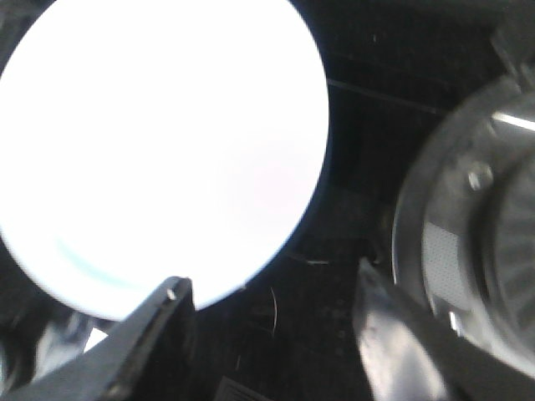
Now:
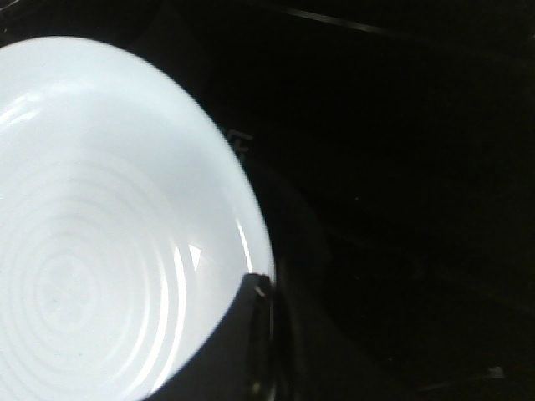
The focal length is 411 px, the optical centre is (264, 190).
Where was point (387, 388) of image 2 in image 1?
on the gripper
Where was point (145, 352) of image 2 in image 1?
out of view
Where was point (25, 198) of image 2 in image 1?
out of view
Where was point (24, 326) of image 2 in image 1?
out of view
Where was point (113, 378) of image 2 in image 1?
out of view
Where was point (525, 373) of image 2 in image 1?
out of view
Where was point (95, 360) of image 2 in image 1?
out of view
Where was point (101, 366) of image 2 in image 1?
out of view
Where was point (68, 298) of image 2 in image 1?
out of view
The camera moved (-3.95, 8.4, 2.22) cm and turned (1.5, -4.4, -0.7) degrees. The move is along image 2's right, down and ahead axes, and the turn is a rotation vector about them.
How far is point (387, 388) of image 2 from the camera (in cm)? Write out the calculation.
Match in image 1: it moves with the camera, so can't triangulate
Estimated depth ≈ 6.3 cm
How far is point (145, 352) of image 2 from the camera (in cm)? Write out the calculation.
Match in image 1: out of view, so can't triangulate
Estimated depth ≈ 13.1 cm
